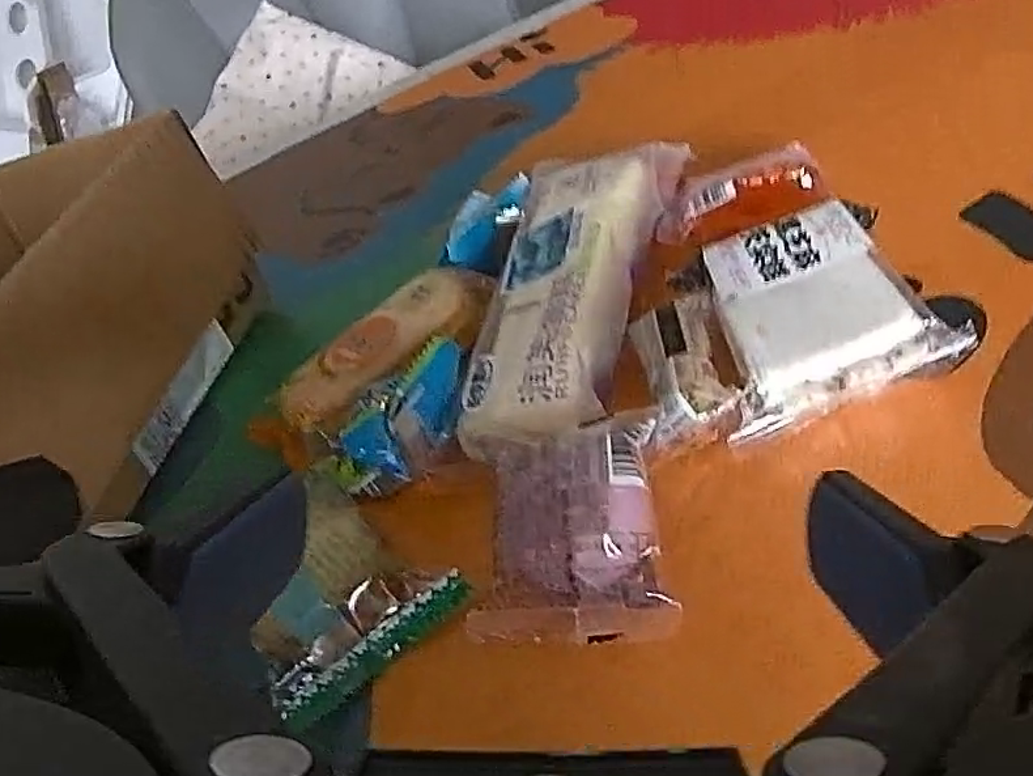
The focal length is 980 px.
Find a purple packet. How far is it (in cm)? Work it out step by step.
Pixel: (575, 535)
Endpoints: (493, 563), (657, 523)
Size in the image = sqrt((657 - 493)^2 + (563 - 523)^2) = 169 px
Physical size ≈ 4.2 cm
Depth = focal length * physical size / size in the image = 980 * 4.2 / 169 = 24.4 cm
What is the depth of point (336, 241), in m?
0.472
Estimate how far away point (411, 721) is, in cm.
22.7
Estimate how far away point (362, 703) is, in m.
0.236
